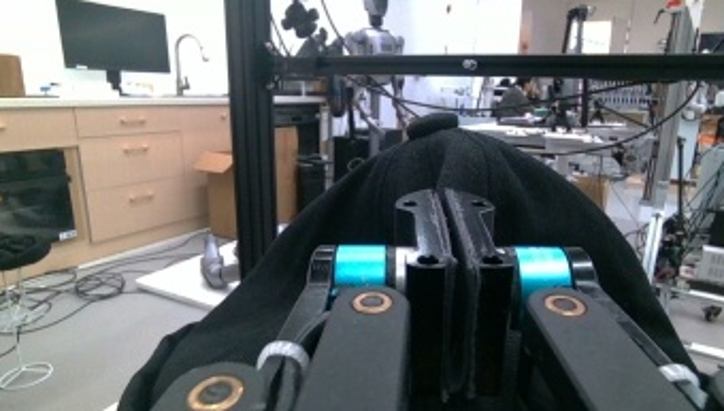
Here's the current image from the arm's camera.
Point (184, 103) has a depth from the camera of 290 cm.
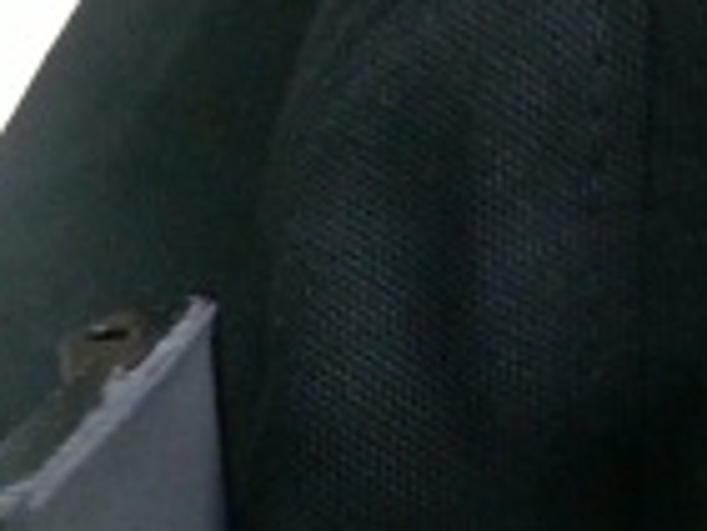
The cap @ (654, 92) has a depth from the camera of 8 cm.
